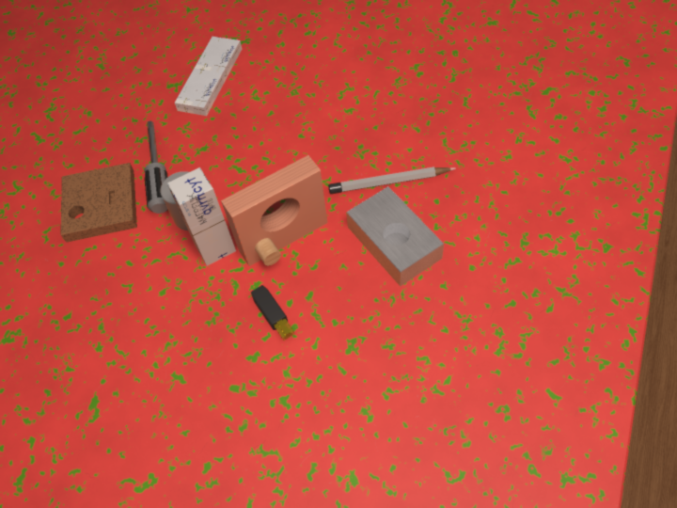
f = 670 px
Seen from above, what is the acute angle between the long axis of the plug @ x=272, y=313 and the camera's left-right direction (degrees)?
57

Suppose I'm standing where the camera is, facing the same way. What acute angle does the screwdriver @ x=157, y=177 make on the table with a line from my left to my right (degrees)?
77

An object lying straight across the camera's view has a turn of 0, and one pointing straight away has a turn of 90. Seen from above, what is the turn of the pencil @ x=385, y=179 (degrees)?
9

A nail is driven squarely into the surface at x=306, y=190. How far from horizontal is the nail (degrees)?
0

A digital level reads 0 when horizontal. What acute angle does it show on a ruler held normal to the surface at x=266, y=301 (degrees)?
90

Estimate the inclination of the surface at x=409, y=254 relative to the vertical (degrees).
90

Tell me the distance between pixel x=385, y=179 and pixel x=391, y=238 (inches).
3

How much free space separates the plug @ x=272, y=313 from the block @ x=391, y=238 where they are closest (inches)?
4

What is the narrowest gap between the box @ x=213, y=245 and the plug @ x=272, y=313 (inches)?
2

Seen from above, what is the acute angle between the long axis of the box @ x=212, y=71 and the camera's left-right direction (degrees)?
74

